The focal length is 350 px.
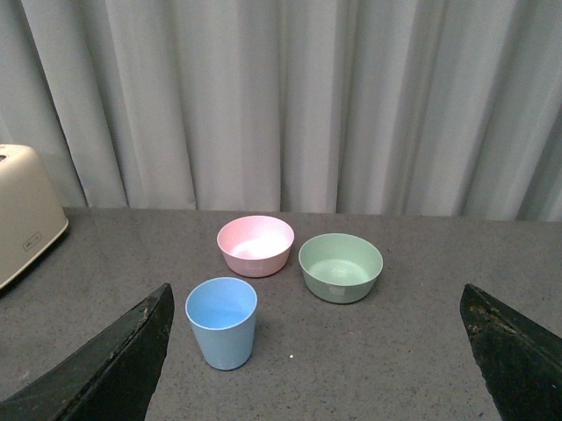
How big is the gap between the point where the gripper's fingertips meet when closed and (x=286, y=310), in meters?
0.39

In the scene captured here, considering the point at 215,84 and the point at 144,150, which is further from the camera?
the point at 144,150

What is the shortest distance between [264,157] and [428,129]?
0.31m

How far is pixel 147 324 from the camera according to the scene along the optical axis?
3.21 inches

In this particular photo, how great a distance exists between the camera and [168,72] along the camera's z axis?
0.58m

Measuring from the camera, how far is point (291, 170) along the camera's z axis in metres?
0.69

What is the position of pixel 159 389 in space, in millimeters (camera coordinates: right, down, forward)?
(-132, 190, 375)

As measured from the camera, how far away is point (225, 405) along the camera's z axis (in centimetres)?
35.9

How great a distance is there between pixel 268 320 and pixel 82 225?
17.05 inches

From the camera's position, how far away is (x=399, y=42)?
548 mm

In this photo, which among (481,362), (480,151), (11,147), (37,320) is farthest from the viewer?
(480,151)

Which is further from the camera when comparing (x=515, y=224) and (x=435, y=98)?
(x=515, y=224)

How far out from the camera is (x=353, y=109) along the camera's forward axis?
63.3 centimetres

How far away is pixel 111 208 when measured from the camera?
2.377 feet

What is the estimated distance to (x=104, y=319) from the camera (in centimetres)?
46.2

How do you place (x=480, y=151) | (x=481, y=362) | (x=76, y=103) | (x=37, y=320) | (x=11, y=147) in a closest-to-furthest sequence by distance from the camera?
(x=481, y=362) < (x=37, y=320) < (x=11, y=147) < (x=76, y=103) < (x=480, y=151)

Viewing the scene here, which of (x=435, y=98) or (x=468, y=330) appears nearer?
(x=468, y=330)

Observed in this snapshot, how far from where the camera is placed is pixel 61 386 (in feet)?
0.20

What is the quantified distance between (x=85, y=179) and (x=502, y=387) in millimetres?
747

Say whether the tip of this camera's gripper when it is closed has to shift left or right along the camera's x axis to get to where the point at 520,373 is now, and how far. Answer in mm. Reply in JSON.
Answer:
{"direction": "right", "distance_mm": 45}

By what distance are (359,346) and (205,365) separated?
0.18m

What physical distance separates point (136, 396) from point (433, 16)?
647mm

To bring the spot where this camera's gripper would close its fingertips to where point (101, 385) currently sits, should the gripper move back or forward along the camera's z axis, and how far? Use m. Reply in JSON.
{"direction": "back", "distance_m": 0.034}

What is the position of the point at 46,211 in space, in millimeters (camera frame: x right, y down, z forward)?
(-390, -5, 577)

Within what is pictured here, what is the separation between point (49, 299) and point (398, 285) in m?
0.51

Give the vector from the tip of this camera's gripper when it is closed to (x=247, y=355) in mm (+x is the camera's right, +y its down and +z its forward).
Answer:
(-47, 139, 299)

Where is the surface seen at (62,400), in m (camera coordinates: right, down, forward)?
(-0.038, 0.032, 0.059)
